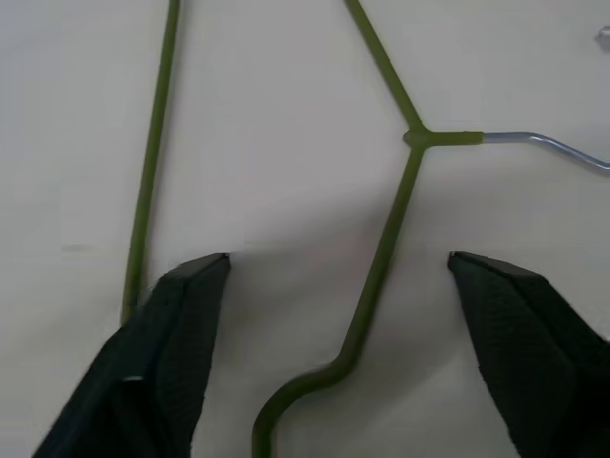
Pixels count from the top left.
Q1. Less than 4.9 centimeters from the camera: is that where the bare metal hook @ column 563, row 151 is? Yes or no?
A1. No.

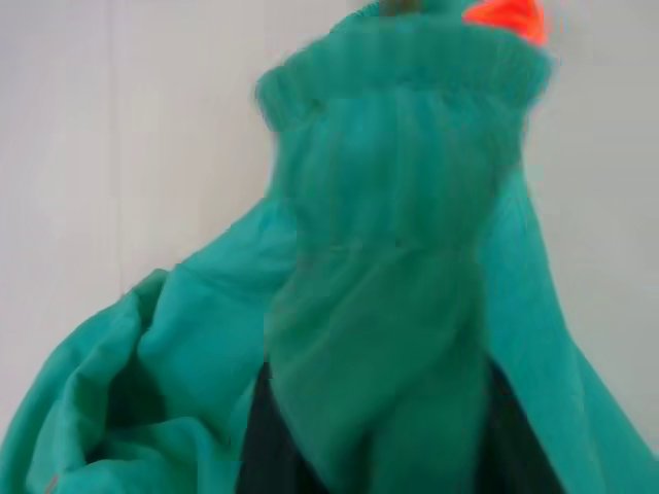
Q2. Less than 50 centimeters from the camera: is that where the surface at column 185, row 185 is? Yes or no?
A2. Yes.

